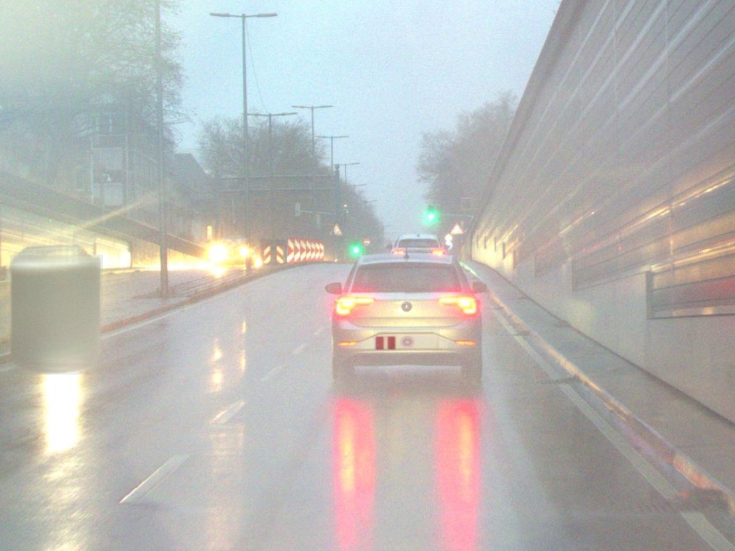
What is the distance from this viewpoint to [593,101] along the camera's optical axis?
36.2 meters

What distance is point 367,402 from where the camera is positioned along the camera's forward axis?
81.0ft

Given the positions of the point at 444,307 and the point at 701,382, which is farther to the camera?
the point at 444,307

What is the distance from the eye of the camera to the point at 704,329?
20.2 meters

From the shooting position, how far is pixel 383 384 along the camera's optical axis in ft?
80.8

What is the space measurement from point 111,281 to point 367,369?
27.2 meters

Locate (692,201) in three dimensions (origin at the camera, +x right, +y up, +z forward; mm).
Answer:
(3100, 697, 21634)

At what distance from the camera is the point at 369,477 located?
80.9ft

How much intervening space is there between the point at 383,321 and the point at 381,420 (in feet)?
3.50

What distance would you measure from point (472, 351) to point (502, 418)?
81 centimetres

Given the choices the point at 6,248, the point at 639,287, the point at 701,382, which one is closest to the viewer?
the point at 701,382

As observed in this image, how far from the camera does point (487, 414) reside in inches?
974

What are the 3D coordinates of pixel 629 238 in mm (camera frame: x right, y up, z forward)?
(3426, 486, 29721)

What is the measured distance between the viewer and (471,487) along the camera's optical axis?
80.8 feet

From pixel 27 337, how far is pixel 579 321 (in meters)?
10.2

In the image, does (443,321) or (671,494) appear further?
(443,321)

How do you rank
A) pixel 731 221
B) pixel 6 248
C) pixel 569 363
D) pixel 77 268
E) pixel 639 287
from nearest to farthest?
pixel 731 221, pixel 639 287, pixel 569 363, pixel 6 248, pixel 77 268

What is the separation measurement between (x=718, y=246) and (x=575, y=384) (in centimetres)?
550

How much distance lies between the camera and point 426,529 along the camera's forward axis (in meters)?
24.6

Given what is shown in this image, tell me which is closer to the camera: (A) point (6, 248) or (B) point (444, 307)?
(B) point (444, 307)

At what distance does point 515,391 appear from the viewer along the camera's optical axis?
24406mm

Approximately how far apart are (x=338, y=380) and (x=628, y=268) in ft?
20.5

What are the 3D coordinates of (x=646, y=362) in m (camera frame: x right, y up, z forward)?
(3.25, -1.01, 26.46)
